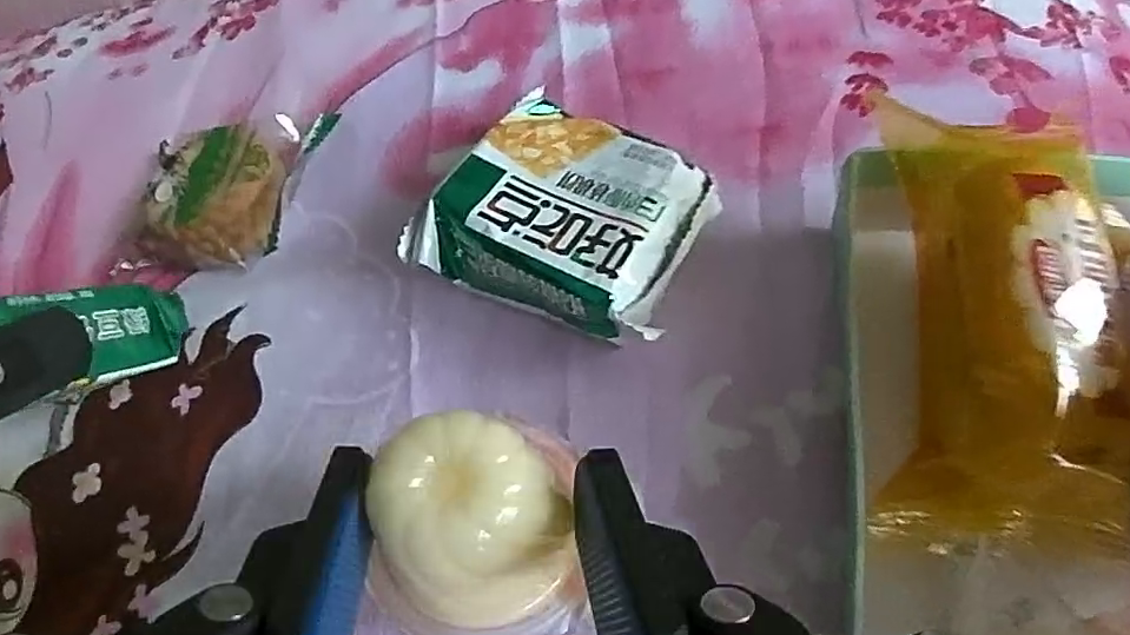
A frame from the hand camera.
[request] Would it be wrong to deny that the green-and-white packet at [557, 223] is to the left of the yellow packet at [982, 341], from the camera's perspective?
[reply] yes
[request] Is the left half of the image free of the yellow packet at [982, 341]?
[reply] yes
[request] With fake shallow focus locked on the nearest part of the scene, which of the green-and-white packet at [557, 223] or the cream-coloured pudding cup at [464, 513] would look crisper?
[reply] the cream-coloured pudding cup
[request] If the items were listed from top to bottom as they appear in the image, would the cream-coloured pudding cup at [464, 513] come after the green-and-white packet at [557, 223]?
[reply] yes
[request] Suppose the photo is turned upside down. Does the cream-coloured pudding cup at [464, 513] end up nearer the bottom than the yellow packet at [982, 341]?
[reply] no
